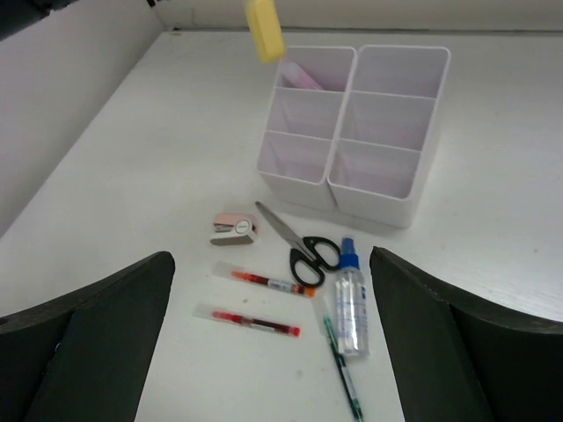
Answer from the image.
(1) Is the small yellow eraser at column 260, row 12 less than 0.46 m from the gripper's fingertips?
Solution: Yes.
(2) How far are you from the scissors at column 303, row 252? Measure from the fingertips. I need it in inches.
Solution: Estimated at 11.4 in.
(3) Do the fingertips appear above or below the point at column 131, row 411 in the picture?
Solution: The fingertips appear above the point at column 131, row 411 in the picture.
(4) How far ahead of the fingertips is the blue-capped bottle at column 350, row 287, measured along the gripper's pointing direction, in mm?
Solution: 96 mm in the pointing direction.
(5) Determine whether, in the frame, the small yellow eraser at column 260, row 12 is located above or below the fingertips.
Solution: In the frame, the small yellow eraser at column 260, row 12 is above the fingertips.
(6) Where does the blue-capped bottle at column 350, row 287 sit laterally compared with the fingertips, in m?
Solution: About 0.078 m right, I think.
